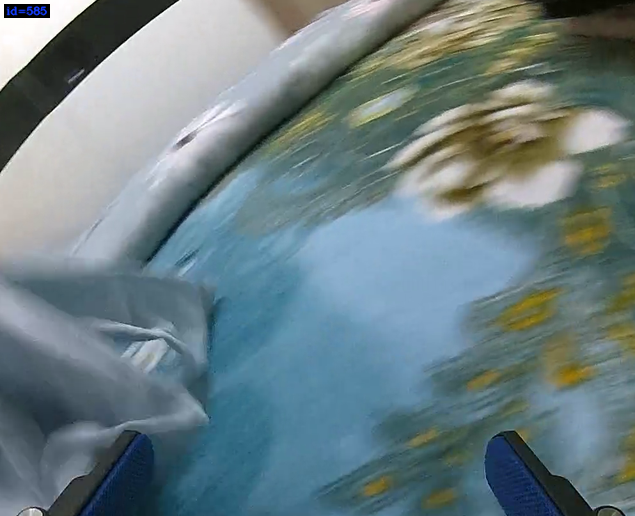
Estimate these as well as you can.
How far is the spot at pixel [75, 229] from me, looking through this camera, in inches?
~60.6in
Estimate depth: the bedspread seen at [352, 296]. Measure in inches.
~8.5in
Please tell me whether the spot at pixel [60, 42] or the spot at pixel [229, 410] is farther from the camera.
The spot at pixel [60, 42]
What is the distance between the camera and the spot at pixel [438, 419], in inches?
~5.3in
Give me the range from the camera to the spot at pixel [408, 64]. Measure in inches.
~17.9in
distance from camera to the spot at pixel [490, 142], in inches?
~9.3in
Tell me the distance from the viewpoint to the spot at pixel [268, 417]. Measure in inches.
~7.4in
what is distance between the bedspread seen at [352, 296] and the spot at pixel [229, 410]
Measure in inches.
~3.9in
